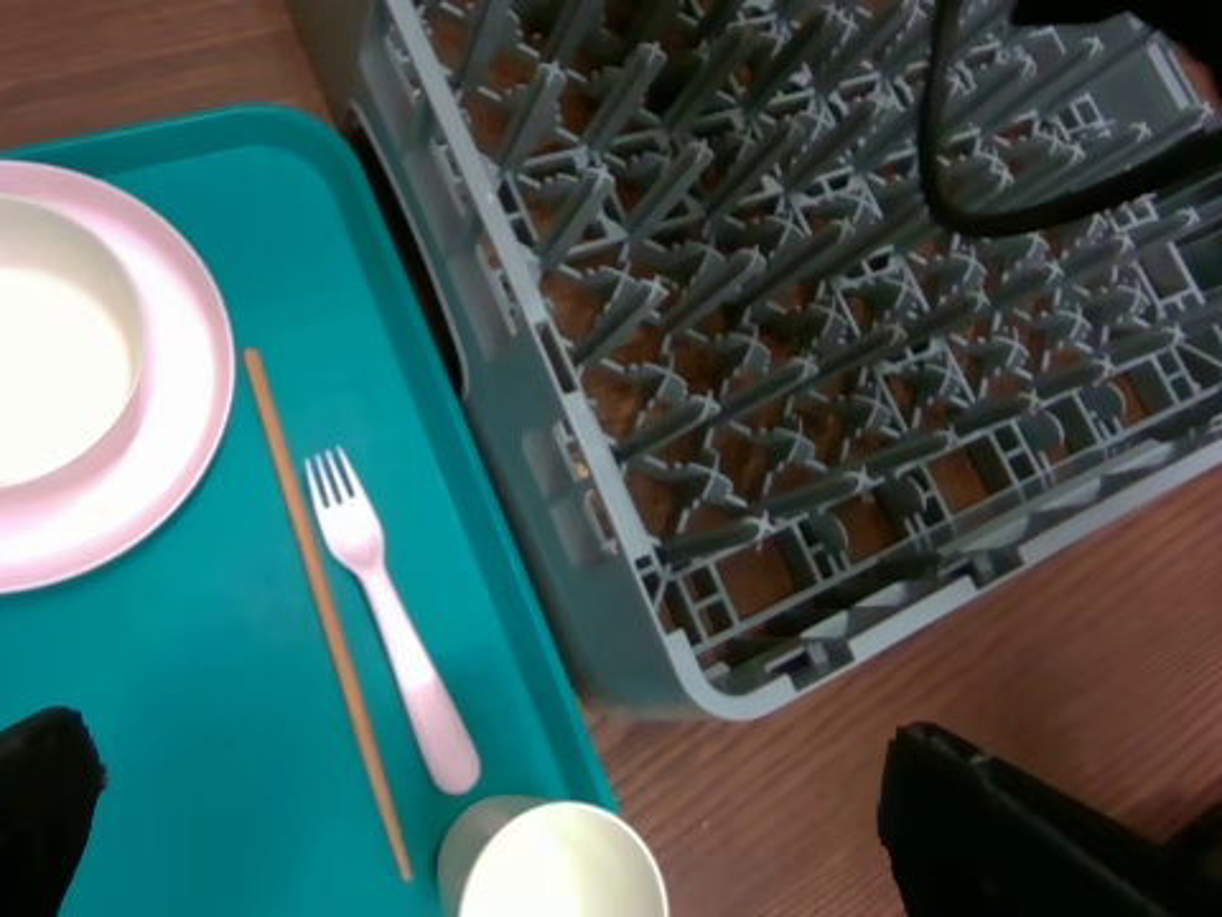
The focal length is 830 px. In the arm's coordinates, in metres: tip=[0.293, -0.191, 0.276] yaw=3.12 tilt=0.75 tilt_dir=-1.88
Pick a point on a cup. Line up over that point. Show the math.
Cup: at (543, 857)
Spot straight below the gripper: (323, 695)
Error right in the image ≈ 0.072 m
Error up in the image ≈ -0.051 m
Image right, in the arm's axes = (cos(yaw), sin(yaw)) = (cos(3.12), sin(3.12)) = (-1.000, 0.022)
Image up, in the arm's axes = (-sin(yaw), cos(yaw)) = (-0.022, -1.000)
Move = error right · image right + error up · image up = 0.072 · (-1.000, 0.022) + (-0.051) · (-0.022, -1.000) = (-0.071, 0.053) m
Goal = tip + move = (0.293, -0.191) + (-0.071, 0.053) = (0.222, -0.138) m
Distance to move = √((-0.071)² + 0.053²) = 0.089 m
Already lined up (within 0.02 m)? 0.089 ≥ 0.02, so no
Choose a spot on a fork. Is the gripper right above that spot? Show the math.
Fork: at (350, 526)
Spot straight below the gripper: (323, 695)
Error right in the image ≈ 0.006 m
Error up in the image ≈ 0.073 m
Image right, in the arm's axes = (cos(yaw), sin(yaw)) = (cos(3.12), sin(3.12)) = (-1.000, 0.022)
Image up, in the arm's axes = (-sin(yaw), cos(yaw)) = (-0.022, -1.000)
Move = error right · image right + error up · image up = 0.006 · (-1.000, 0.022) + 0.073 · (-0.022, -1.000) = (-0.008, -0.073) m
Goal = tip + move = (0.293, -0.191) + (-0.008, -0.073) = (0.285, -0.264) m
Distance to move = √((-0.008)² + (-0.073)²) = 0.073 m
Lined up (within 0.02 m)? 0.073 ≥ 0.02, so no
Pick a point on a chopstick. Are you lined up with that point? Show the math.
Chopstick: at (253, 357)
Spot straight below the gripper: (323, 695)
Error right in the image ≈ -0.041 m
Error up in the image ≈ 0.148 m
Image right, in the arm's axes = (cos(yaw), sin(yaw)) = (cos(3.12), sin(3.12)) = (-1.000, 0.022)
Image up, in the arm's axes = (-sin(yaw), cos(yaw)) = (-0.022, -1.000)
Move = error right · image right + error up · image up = -0.041 · (-1.000, 0.022) + 0.148 · (-0.022, -1.000) = (0.038, -0.149) m
Goal = tip + move = (0.293, -0.191) + (0.038, -0.149) = (0.331, -0.340) m
Distance to move = √(0.038² + (-0.149)²) = 0.154 m
Lined up (within 0.02 m)? 0.154 ≥ 0.02, so no
